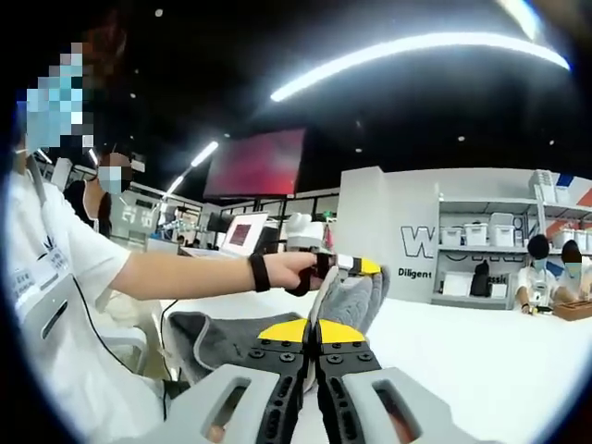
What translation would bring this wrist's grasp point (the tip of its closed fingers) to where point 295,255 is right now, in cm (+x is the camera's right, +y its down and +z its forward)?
(-3.0, -1.3, 20.8)

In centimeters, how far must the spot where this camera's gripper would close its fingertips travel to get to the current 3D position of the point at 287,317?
40.2

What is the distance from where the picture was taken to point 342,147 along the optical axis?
2.83 metres

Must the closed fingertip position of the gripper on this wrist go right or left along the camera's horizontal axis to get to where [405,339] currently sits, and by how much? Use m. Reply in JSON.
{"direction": "right", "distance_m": 0.254}

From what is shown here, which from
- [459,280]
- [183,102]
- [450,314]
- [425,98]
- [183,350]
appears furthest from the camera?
[183,102]

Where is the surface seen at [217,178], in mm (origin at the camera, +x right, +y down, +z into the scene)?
(-491, -297, 976)

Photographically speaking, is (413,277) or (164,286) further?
(413,277)

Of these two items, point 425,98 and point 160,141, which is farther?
point 160,141

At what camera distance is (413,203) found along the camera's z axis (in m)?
2.64

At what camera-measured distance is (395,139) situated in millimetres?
2341

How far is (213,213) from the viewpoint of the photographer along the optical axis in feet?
10.18

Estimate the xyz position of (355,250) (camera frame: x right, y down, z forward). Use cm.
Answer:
(77.3, 29.5, 299.8)

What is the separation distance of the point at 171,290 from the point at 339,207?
3194mm

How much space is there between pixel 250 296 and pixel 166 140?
13.282ft

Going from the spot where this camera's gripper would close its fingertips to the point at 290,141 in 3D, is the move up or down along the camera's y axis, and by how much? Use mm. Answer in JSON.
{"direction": "up", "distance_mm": 470}

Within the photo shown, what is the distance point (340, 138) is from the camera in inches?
103.59

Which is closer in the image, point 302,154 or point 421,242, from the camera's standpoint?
point 302,154

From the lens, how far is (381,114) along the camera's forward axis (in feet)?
6.53

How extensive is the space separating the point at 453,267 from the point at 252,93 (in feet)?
11.62

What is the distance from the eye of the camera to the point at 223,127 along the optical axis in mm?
2692

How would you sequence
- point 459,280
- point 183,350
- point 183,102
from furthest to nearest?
1. point 183,102
2. point 459,280
3. point 183,350

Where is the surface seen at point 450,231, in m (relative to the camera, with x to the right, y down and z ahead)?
(1.700, 0.003, 1.862)

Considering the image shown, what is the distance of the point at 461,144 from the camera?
1.88m

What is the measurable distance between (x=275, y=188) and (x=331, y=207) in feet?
11.61

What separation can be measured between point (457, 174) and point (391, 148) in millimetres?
1139

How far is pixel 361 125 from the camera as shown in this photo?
7.466 feet

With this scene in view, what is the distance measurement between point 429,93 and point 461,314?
2.14 metres
